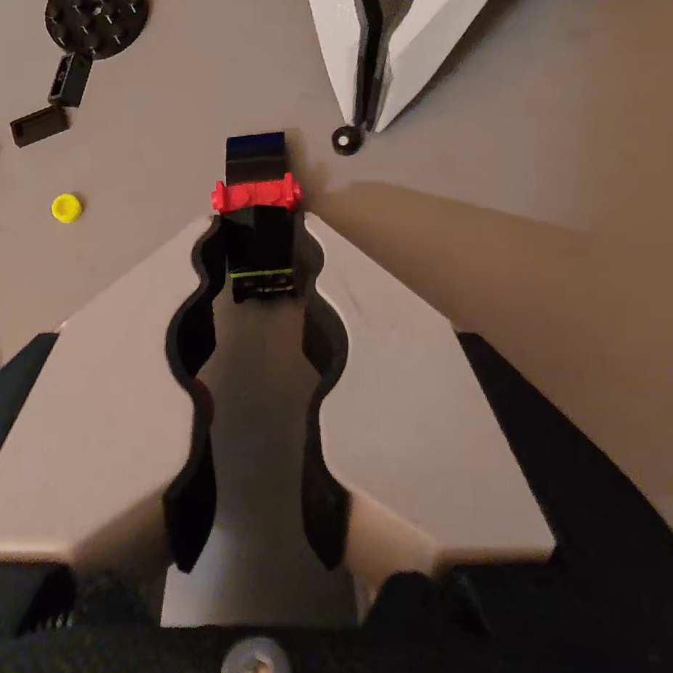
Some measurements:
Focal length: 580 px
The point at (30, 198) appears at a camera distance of 15.6 cm.
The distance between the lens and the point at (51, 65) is 16.2 cm.
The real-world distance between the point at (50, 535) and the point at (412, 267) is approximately 11.0 cm.
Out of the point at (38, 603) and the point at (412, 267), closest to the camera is the point at (38, 603).
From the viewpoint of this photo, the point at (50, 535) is 6.4 cm away.
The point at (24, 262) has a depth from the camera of 15.4 cm.
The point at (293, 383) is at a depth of 14.9 cm.
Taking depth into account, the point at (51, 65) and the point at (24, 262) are 6.3 cm apart.
